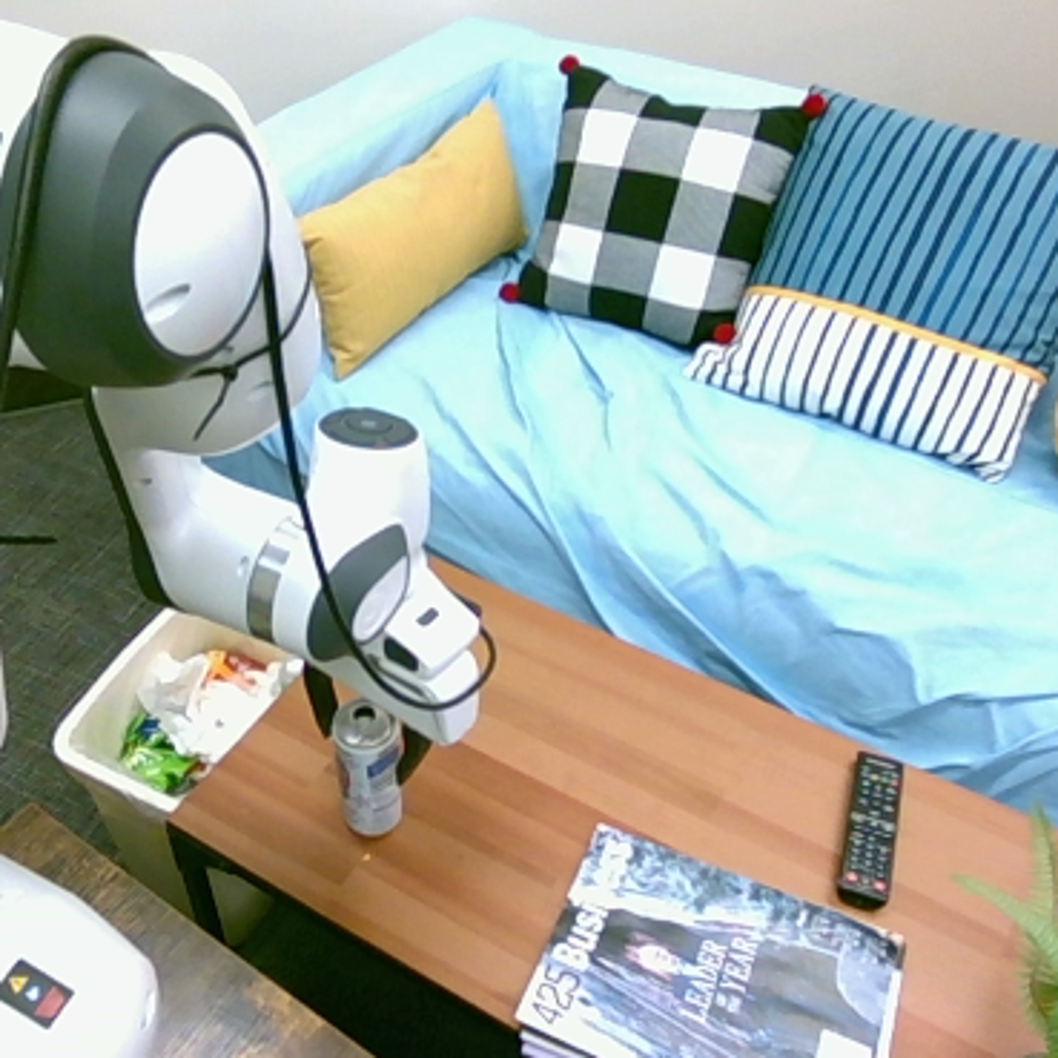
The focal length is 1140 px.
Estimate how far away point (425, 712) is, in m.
0.883
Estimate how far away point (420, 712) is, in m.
0.889
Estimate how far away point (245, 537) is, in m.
0.737
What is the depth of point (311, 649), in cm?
74.0
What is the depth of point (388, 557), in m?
0.742
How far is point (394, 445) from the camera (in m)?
0.754
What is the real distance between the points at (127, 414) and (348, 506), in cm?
18.6
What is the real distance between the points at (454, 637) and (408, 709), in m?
0.086
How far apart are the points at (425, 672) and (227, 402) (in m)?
0.343
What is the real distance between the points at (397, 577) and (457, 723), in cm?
16.6
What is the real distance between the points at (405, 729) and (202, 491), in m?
0.284
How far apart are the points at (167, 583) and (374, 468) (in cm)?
15.9
